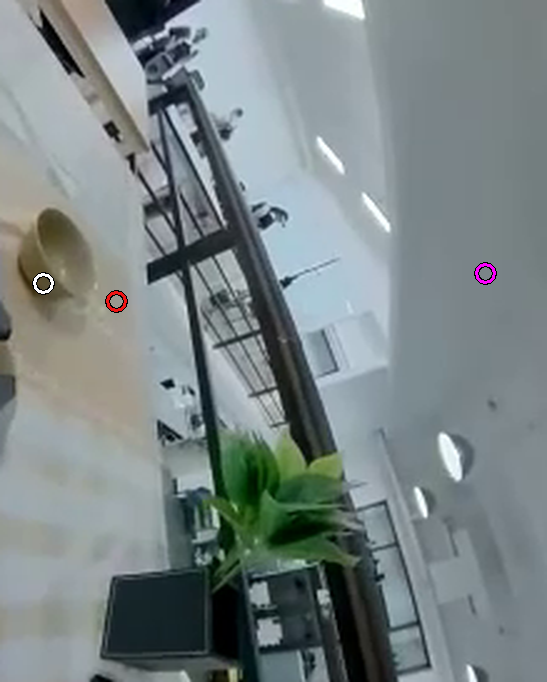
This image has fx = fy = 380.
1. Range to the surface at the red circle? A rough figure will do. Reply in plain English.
The depth is 59 cm.
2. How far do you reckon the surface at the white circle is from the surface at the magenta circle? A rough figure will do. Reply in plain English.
About 387 cm.
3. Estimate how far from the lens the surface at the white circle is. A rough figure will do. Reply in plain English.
About 36 cm from the camera.
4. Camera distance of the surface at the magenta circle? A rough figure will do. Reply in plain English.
The depth is 344 cm.
